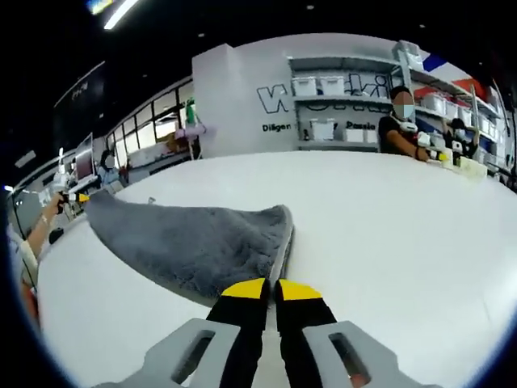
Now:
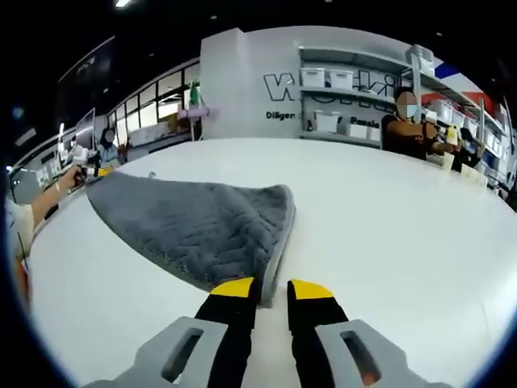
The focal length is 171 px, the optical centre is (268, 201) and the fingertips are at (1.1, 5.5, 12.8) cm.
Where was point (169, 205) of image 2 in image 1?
[172, 230]
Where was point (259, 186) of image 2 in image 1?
[258, 208]
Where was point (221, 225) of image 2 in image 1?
[225, 245]
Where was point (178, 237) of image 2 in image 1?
[185, 258]
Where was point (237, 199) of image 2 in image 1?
[239, 221]
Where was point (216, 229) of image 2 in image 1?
[220, 249]
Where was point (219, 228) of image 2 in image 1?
[223, 248]
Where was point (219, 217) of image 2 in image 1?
[222, 238]
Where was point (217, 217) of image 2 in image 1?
[221, 238]
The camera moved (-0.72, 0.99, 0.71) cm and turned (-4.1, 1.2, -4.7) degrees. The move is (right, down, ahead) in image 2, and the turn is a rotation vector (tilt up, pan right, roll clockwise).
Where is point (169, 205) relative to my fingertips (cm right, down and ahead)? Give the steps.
Match in image 1: (172, 230)
Lens distortion: too large to triangulate
Depth by eye: about 21.6 cm
Right of the camera: about -14.2 cm
Down from the camera: about 0.5 cm
Offset = (right, down, depth) - fingertips = (-14.2, 0.5, 21.6) - (1.1, 5.5, 12.8) = (-15.3, -5.0, 8.8) cm
Between the fingers? no
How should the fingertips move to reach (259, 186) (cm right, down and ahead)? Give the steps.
Match in image 1: (258, 208)
Lens distortion: small
With the camera's turn undone = (258, 208) rotated by (4.1, -1.2, 4.7) degrees = (254, 195)
Disparity in y = 195 - 186 = 9 px, too small to triangulate
Depth by eye: about 31.5 cm
Right of the camera = (x - centre x) * depth / focal length = (259 - 268) * 31.5 / 171 = -1.7 cm
Down from the camera = (y - centre y) * depth / focal length = (186 - 201) * 31.5 / 171 = -2.8 cm
Offset = (right, down, depth) - fingertips = (-1.7, -2.8, 31.5) - (1.1, 5.5, 12.8) = (-2.8, -8.3, 18.7) cm
Between the fingers? no
